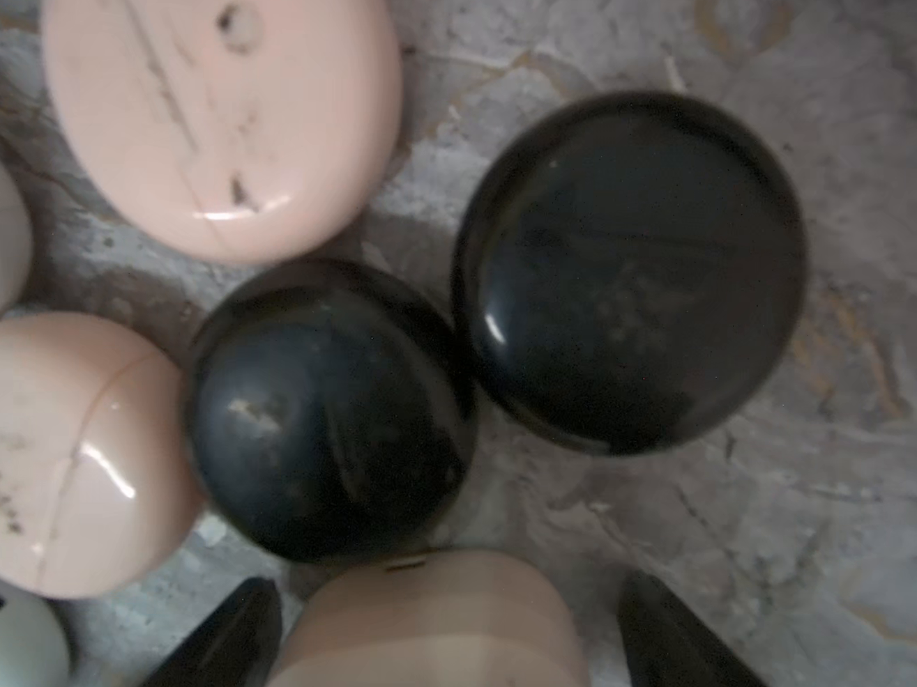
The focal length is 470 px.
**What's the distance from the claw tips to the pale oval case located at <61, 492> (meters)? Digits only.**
0.073

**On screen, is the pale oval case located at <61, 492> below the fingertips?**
no

